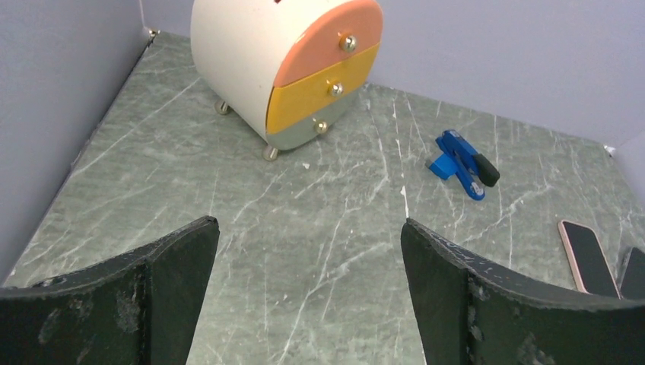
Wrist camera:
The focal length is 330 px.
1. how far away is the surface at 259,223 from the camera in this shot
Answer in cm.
Depth: 47.7 cm.
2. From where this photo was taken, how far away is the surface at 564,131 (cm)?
83.5 cm from the camera.
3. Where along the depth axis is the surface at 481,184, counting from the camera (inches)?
Depth: 24.9 in.
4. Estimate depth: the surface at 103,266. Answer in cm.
That's 9.0 cm.
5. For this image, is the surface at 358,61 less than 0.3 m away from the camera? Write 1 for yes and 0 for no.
0
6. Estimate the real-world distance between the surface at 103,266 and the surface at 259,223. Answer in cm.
Close to 39.0 cm.
